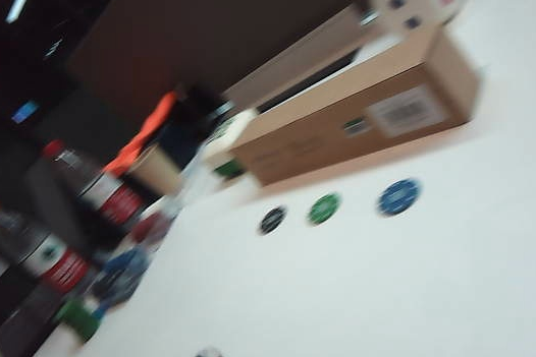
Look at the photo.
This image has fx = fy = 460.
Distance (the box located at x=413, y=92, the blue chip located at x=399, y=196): 9 cm
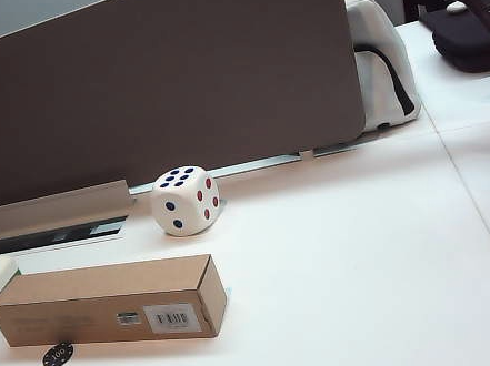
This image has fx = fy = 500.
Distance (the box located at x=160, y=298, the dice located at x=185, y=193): 21 cm
